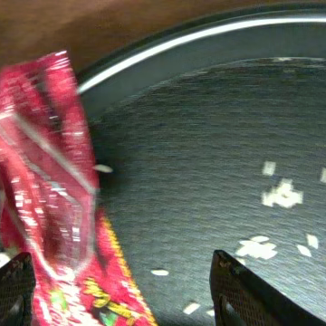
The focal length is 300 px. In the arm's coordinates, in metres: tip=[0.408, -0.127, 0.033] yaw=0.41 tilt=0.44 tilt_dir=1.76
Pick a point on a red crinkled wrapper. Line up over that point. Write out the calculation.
Red crinkled wrapper: at (42, 181)
Spot straight below the gripper: (116, 245)
Offset right in the image ≈ -0.026 m
Offset up in the image ≈ 0.028 m
Image right, in the arm's axes = (cos(yaw), sin(yaw)) = (cos(0.41), sin(0.41)) = (0.917, 0.399)
Image up, in the arm's axes = (-sin(yaw), cos(yaw)) = (-0.399, 0.917)
Move = offset right × image right + offset up × image up = -0.026 × (0.917, 0.399) + 0.028 × (-0.399, 0.917) = (-0.035, 0.015) m
Goal = tip + move = (0.408, -0.127) + (-0.035, 0.015) = (0.373, -0.112) m
Distance to move = √((-0.035)² + 0.015²) = 0.038 m
Already lined up (within 0.02 m)? 0.038 ≥ 0.02, so no
